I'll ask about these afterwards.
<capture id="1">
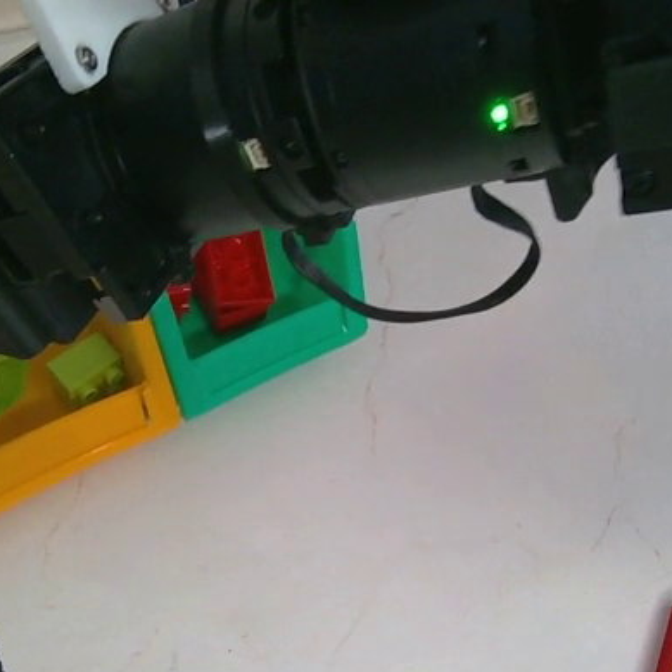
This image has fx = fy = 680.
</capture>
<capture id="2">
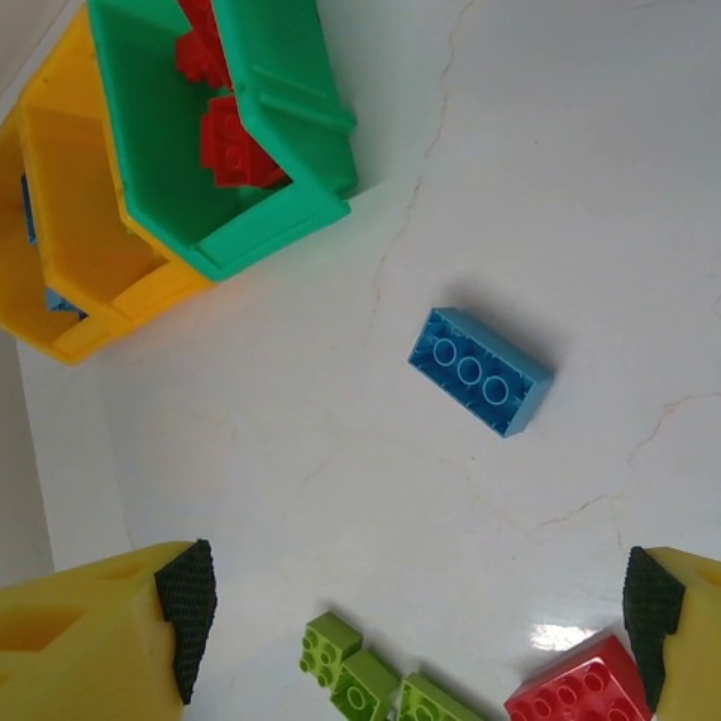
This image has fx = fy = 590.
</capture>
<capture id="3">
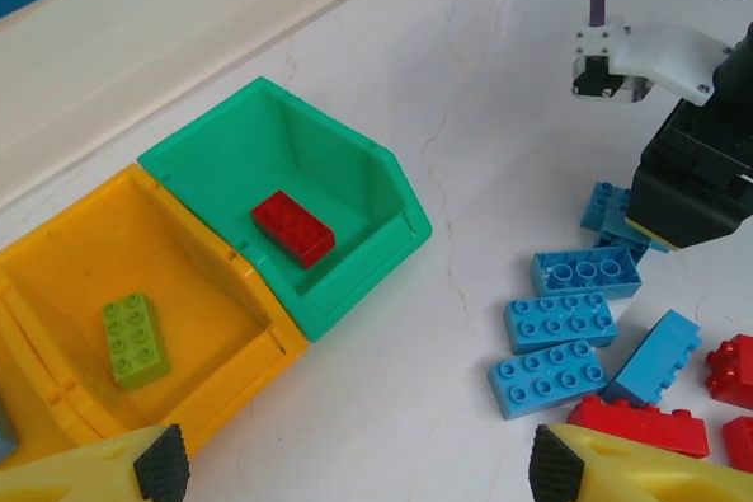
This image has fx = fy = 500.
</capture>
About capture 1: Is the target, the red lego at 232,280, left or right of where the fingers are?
left
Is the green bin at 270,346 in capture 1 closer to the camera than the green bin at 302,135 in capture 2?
No
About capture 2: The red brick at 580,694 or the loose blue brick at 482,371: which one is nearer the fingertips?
loose blue brick
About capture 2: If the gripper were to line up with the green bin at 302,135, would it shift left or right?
left
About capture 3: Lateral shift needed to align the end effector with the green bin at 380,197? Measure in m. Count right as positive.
0.02
